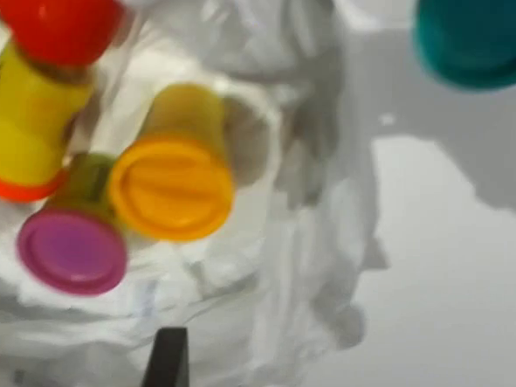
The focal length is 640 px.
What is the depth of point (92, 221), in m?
0.283
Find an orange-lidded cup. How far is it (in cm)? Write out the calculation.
Pixel: (170, 187)
Endpoints: (160, 93), (177, 241)
Size in the image = √((177 − 160)² + (241 − 93)²) = 149 px
Physical size ≈ 6.5 cm
Depth = focal length × physical size ÷ size in the image = 640 × 6.5 ÷ 149 = 27.9 cm
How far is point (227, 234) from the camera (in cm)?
33.7
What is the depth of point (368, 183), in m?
0.324
